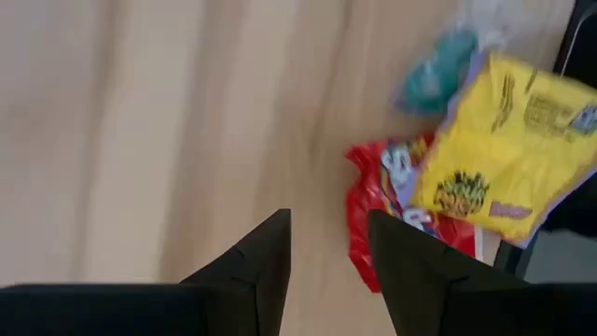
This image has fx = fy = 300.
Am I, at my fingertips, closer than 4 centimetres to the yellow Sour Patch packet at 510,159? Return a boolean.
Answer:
False
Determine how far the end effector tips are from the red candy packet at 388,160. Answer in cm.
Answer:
6.3 centimetres.
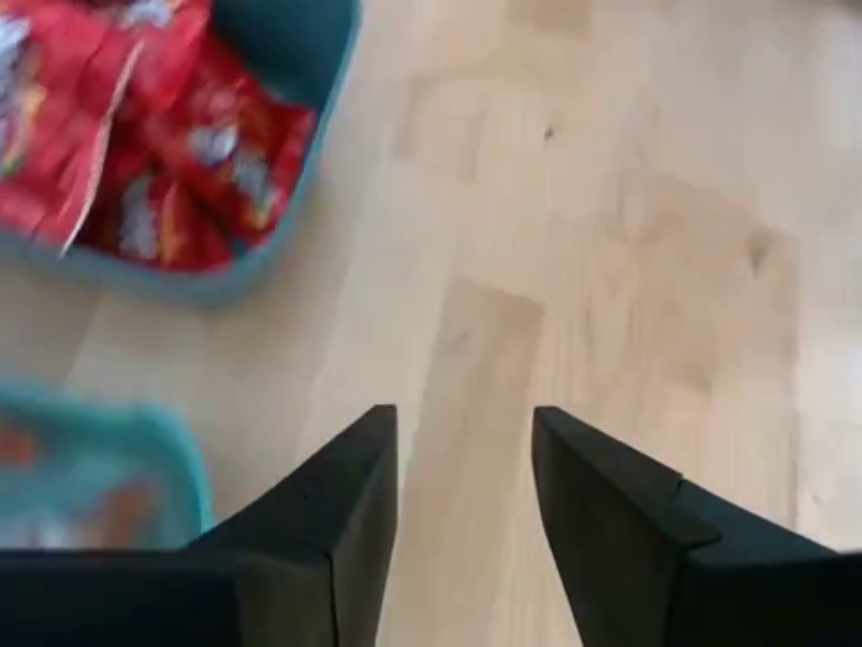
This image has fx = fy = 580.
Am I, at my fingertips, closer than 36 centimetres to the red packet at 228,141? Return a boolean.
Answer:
True
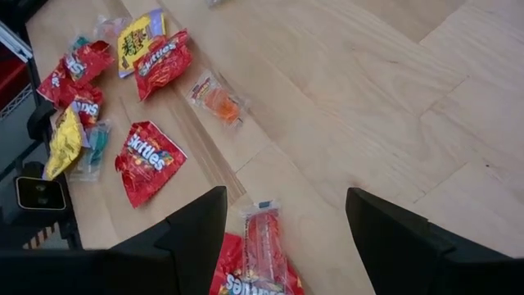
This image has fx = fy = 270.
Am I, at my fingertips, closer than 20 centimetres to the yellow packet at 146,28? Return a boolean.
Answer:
False
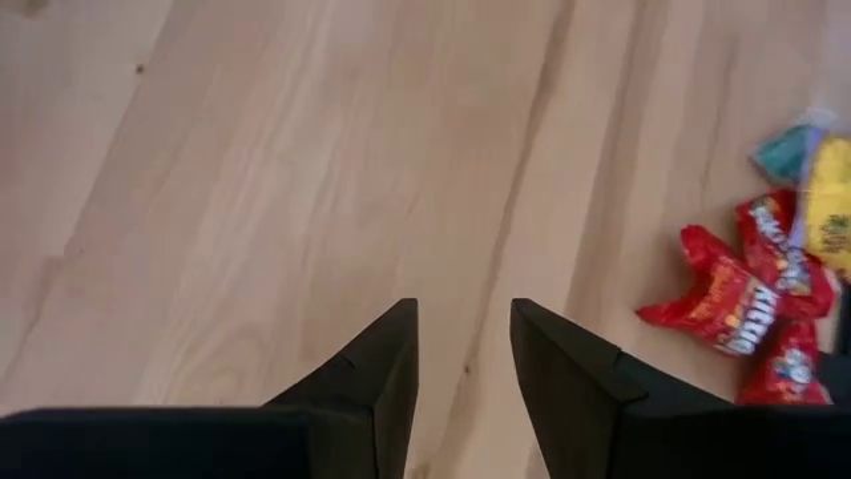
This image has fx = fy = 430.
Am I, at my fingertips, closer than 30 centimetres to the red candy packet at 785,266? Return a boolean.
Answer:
True
